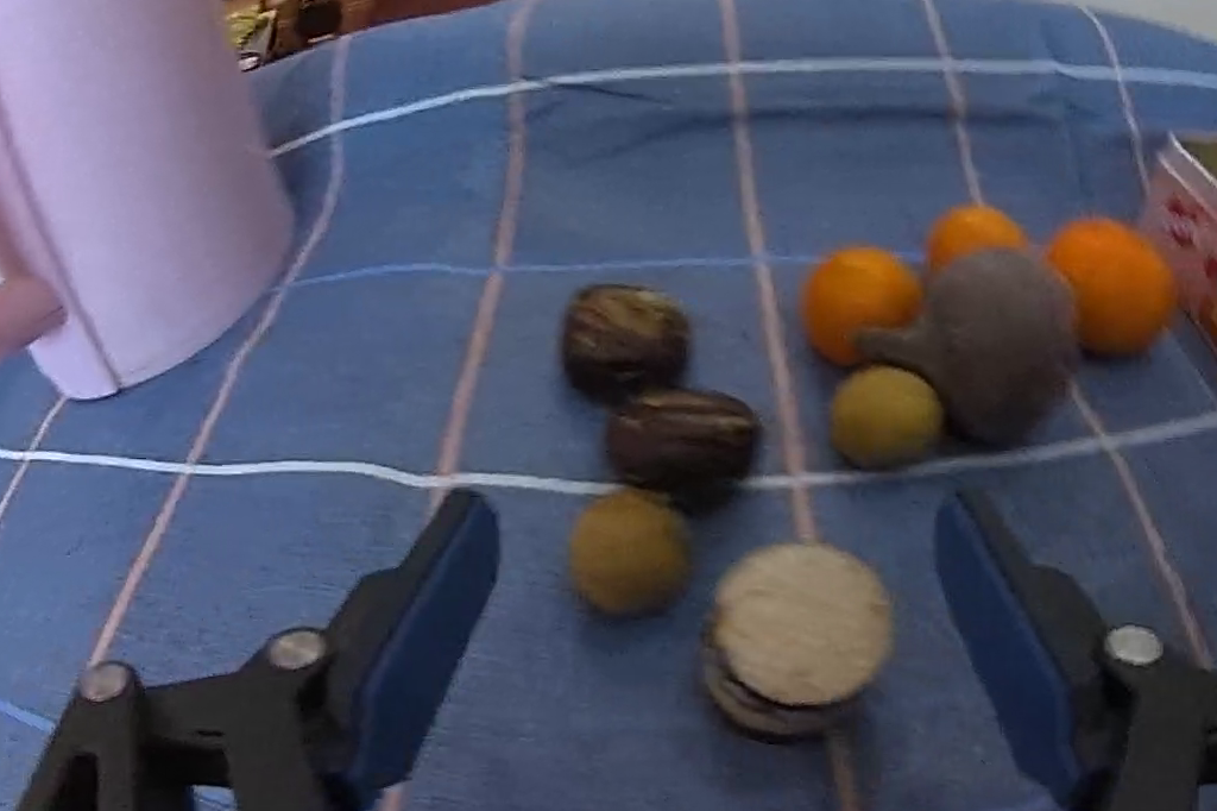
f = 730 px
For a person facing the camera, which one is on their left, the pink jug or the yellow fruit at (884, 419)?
The yellow fruit.
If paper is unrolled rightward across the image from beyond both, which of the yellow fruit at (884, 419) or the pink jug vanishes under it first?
The pink jug.
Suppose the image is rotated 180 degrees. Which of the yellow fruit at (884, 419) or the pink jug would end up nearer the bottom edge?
The pink jug.
